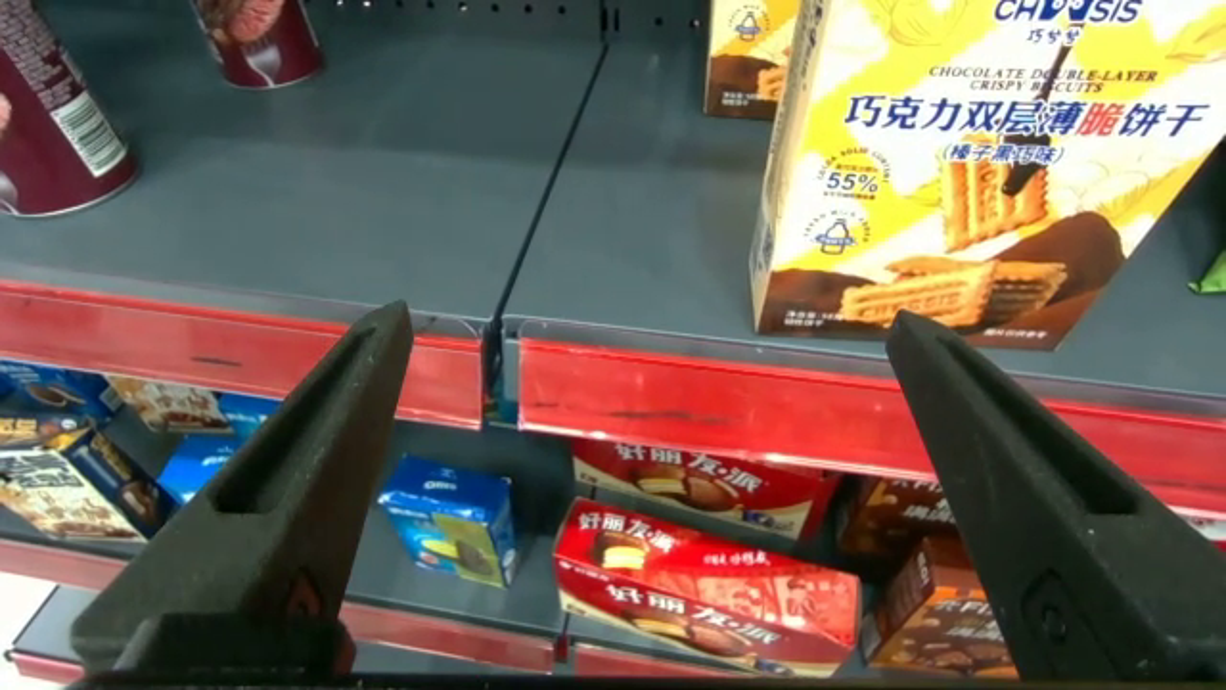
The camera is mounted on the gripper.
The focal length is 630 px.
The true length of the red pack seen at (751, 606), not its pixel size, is 0.241 metres.
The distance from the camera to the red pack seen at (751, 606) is 0.491 metres.
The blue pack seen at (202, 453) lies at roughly 0.549 metres from the camera.
